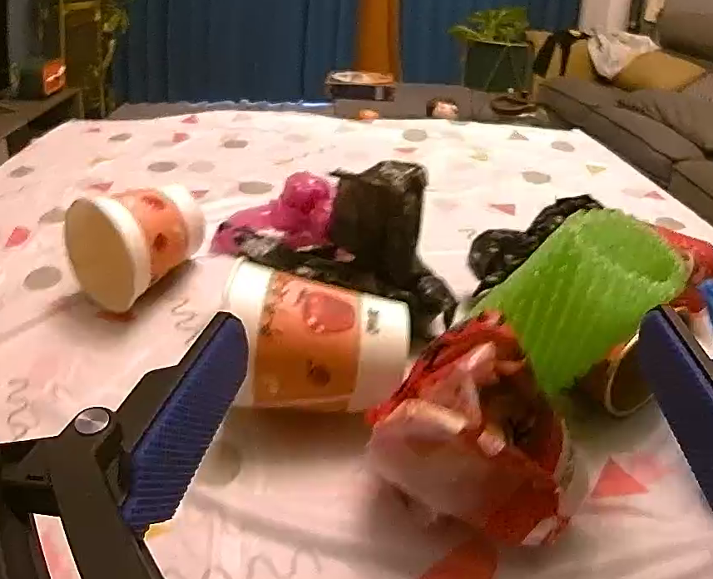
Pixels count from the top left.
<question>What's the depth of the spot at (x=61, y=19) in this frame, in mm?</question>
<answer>Approximately 1754 mm.</answer>
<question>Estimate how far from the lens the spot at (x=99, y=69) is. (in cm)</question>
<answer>Approximately 199.2 cm.</answer>
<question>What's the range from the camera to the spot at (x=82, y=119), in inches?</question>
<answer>Approximately 75.1 in.</answer>
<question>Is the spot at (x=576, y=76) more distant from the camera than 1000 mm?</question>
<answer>Yes.</answer>
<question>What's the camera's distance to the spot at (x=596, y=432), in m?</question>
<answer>Approximately 0.229 m.</answer>
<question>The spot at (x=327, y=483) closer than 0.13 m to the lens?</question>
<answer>No.</answer>
